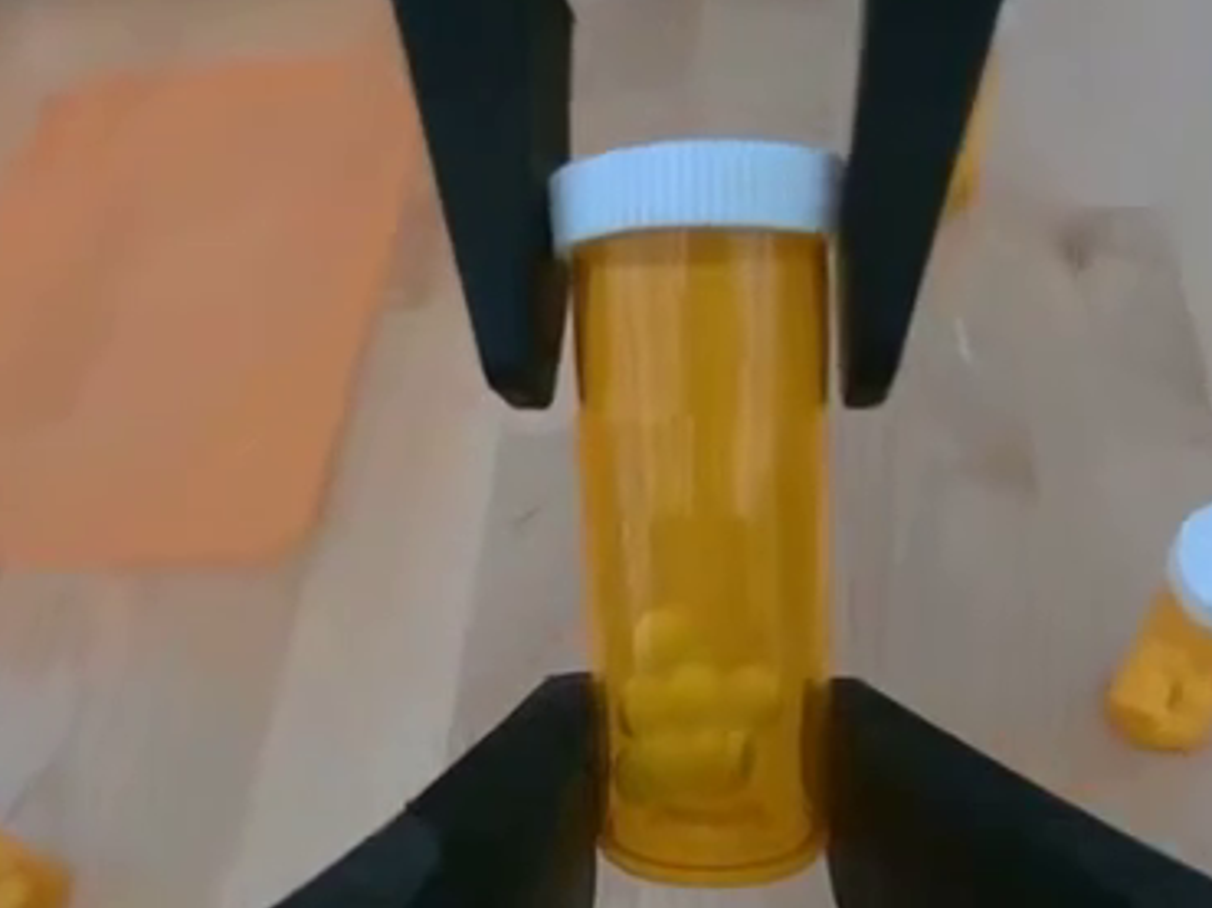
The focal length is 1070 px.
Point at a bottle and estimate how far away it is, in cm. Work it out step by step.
Location: (689, 217)
Endpoints: (694, 142), (694, 883)
Span in pixels = 883 - 142 = 741 px
Real span ≈ 6.2 cm
Depth = focal length · real span / span in pixels = 1070 · 6.2 / 741 = 9.0 cm
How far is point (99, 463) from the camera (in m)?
0.239
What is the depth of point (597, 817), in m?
0.096
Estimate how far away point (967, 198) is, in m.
0.316
